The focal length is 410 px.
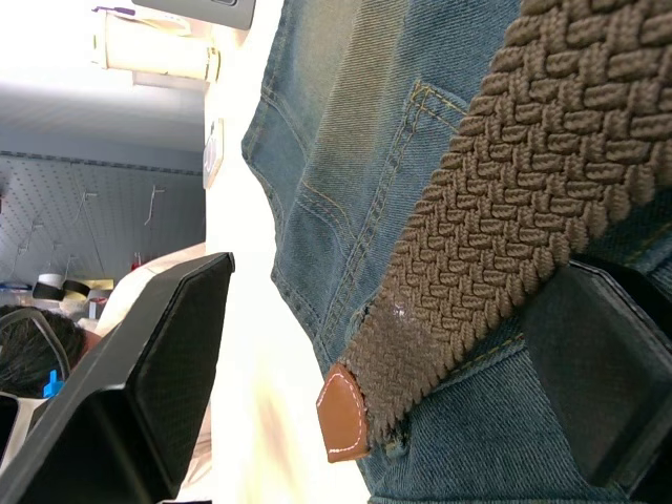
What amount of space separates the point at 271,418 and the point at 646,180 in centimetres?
30.1

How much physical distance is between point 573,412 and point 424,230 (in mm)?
47

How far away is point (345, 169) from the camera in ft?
0.630

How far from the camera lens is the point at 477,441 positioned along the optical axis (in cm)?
10.5

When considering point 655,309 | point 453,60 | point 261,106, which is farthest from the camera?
point 261,106

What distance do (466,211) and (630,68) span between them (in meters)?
0.036

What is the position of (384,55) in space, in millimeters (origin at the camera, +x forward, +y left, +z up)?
(160, -20, 74)

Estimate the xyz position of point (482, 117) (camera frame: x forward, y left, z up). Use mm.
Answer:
(81, -30, 25)

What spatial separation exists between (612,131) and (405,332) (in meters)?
0.066

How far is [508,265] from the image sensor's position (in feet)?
0.276

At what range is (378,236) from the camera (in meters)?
0.162

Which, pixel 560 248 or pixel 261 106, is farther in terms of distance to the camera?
pixel 261 106

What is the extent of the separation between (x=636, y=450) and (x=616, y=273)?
28 millimetres

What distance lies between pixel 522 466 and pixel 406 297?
4.7 cm

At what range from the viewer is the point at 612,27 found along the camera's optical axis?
0.063 m

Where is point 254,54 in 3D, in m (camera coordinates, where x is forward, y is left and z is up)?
(0.461, 0.086, 0.214)

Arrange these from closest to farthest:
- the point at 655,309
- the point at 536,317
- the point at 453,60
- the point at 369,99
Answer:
the point at 655,309 < the point at 536,317 < the point at 453,60 < the point at 369,99

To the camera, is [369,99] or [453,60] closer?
[453,60]

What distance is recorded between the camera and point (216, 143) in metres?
0.556

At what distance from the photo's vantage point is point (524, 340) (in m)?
0.088

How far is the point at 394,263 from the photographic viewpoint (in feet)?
0.359

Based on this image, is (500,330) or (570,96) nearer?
(570,96)

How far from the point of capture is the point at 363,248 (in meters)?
0.172
